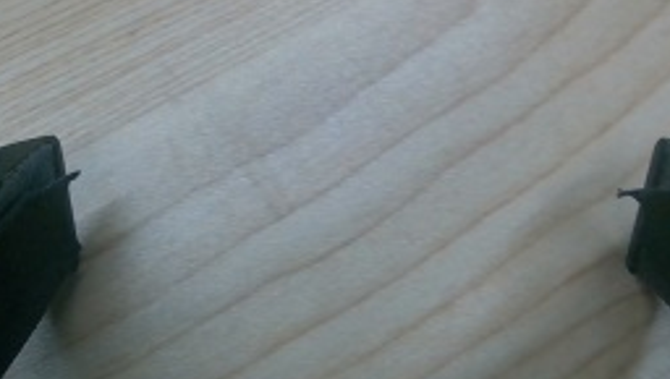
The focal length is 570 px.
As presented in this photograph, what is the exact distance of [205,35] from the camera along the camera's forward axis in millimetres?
118

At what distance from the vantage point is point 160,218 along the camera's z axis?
0.106 m

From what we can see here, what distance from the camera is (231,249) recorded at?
0.105 m

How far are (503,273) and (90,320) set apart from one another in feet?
0.245

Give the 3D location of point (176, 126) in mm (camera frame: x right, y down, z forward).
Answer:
(-32, -13, 112)

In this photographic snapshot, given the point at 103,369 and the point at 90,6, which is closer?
the point at 103,369

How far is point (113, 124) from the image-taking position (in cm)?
11.1

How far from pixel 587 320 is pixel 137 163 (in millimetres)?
88

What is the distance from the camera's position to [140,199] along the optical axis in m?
0.107

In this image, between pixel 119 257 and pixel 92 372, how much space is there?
0.020 metres

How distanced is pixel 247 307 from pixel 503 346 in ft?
0.149

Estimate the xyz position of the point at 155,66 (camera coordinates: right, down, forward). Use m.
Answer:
(-0.037, -0.026, 0.116)

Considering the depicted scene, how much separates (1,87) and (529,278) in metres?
0.111

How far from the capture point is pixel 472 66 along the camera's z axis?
0.118 metres

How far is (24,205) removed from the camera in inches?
2.88

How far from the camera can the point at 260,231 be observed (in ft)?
0.349

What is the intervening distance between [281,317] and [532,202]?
51mm

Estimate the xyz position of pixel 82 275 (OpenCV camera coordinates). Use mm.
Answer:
(-47, 16, 103)

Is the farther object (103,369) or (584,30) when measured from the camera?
(584,30)

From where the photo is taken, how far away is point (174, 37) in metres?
0.118
